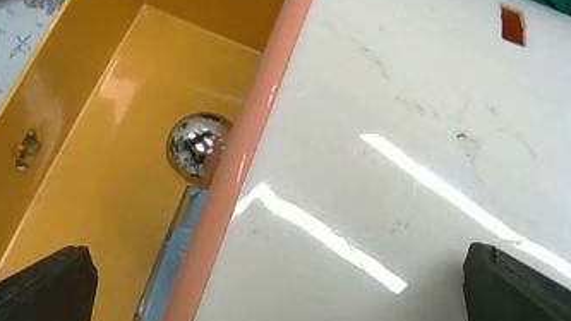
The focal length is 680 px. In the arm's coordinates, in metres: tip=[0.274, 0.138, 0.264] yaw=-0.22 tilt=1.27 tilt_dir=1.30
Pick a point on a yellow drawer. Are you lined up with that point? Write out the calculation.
Yellow drawer: pixel (155, 40)
Where the gripper would land if lowered straight down: (276, 263)
Offset right in the picture ≈ -0.042 m
Offset up in the picture ≈ 0.150 m
Picture right, in the arm's axes = (cos(yaw), sin(yaw)) = (cos(-0.22), sin(-0.22)) = (0.976, -0.218)
Picture up, in the arm's axes = (-sin(yaw), cos(yaw)) = (0.218, 0.976)
Move = offset right · picture right + offset up · picture up = -0.042 · (0.976, -0.218) + 0.150 · (0.218, 0.976) = (-0.008, 0.156) m
Target = tip + move = (0.274, 0.138) + (-0.008, 0.156) = (0.266, 0.294) m
Distance to move = √((-0.008)² + 0.156²) = 0.156 m
Lined up (within 0.02 m)? 0.156 ≥ 0.02, so no
